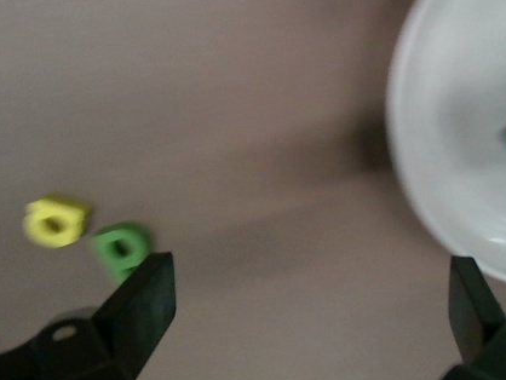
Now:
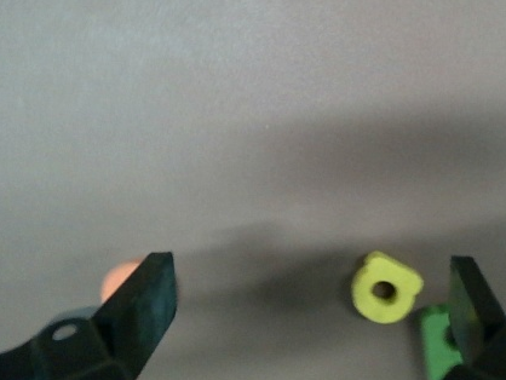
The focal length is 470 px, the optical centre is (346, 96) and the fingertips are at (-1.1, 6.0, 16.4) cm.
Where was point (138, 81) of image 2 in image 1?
out of view
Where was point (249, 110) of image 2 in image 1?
out of view
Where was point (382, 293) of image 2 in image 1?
[51, 226]
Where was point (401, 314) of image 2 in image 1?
[71, 239]
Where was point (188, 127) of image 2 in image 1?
out of view
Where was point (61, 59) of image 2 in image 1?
out of view
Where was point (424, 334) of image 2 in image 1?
[91, 250]
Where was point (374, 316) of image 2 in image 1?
[48, 244]
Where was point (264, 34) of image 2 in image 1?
out of view
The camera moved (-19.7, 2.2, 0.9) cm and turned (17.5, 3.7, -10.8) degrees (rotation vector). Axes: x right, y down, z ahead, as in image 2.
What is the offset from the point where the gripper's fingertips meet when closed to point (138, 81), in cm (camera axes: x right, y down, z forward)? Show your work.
Same point in image 1: out of view, so can't triangulate
Estimated depth ≈ 19.1 cm
Right of the camera = (x − centre x) × depth ÷ focal length = (138 − 346) × 19.1 ÷ 470 = -8.5 cm
Down from the camera = (y − centre y) × depth ÷ focal length = (81 − 96) × 19.1 ÷ 470 = -0.6 cm
From the fingertips = (right, down, depth) − fingertips = (-8.5, -0.6, 19.1) − (-1.1, 6.0, 16.4) = (-7.4, -6.6, 2.7) cm
Between the fingers? no
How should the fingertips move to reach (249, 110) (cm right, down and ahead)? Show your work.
Same point in image 1: out of view, so can't triangulate
Estimated depth ≈ 19.3 cm
Right of the camera = (x − centre x) × depth ÷ focal length = (249 − 346) × 19.3 ÷ 470 = -4.0 cm
Down from the camera = (y − centre y) × depth ÷ focal length = (110 − 96) × 19.3 ÷ 470 = 0.6 cm
From the fingertips = (right, down, depth) − fingertips = (-4.0, 0.6, 19.3) − (-1.1, 6.0, 16.4) = (-2.9, -5.4, 2.9) cm
Between the fingers? no
